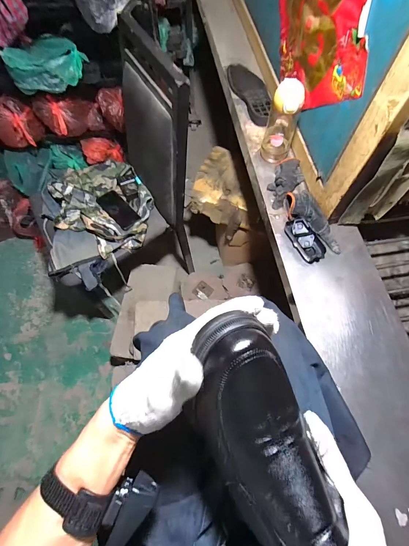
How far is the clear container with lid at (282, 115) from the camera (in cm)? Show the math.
Edges: (295, 78), (269, 163)
Physical size ≈ 22.7 cm
Size in the image = √((295 - 269)² + (163 - 78)²) = 89 px
Focal length ≈ 280 px
Distance from the camera = focal length × physical size / size in the image = 280 × 22.7 / 89 = 71.4 cm
